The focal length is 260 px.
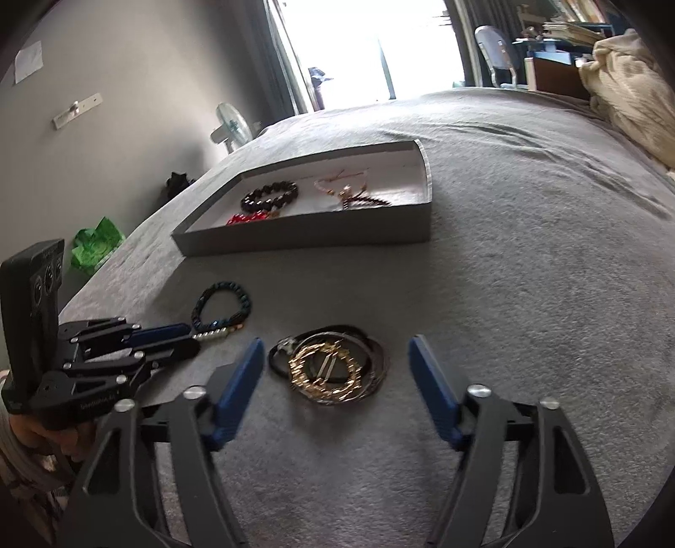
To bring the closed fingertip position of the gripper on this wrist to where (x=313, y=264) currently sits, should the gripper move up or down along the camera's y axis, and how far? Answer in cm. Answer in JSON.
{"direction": "up", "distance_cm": 4.7}

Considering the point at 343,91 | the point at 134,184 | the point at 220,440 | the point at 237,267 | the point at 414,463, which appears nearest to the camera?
the point at 220,440

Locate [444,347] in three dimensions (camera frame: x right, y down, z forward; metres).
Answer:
(0.060, 0.039, 0.130)

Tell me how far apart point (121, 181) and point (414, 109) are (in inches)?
61.00

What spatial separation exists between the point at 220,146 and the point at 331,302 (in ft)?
6.891

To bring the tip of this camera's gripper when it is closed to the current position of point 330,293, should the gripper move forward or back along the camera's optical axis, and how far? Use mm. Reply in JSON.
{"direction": "forward", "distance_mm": 54}

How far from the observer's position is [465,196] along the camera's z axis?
23.1 centimetres

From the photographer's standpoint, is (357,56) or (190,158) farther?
(357,56)

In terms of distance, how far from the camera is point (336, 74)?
226.9 cm

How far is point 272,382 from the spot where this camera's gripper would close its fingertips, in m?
0.045

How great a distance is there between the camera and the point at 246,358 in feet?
0.308

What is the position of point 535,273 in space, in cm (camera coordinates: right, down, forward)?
(14.1, -0.2, 14.2)

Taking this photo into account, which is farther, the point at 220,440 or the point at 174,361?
the point at 174,361

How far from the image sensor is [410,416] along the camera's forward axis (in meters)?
0.107

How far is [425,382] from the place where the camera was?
3.59 inches

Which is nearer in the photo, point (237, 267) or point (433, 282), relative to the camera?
point (433, 282)

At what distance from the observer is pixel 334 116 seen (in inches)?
31.23

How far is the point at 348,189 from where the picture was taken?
29.2 cm

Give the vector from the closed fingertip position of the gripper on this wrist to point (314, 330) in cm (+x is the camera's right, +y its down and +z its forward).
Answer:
(-1.4, -0.3, 3.1)

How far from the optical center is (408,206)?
18.1 centimetres

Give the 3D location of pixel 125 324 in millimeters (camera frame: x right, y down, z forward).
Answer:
(-182, 42, 170)

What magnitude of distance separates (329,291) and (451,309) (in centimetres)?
8.5

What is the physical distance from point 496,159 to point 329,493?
0.393 meters

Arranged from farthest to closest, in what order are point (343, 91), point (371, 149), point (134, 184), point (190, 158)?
point (343, 91)
point (190, 158)
point (134, 184)
point (371, 149)

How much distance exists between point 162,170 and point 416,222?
1762 millimetres

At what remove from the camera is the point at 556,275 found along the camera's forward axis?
13.5 centimetres

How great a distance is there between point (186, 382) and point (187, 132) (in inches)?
76.90
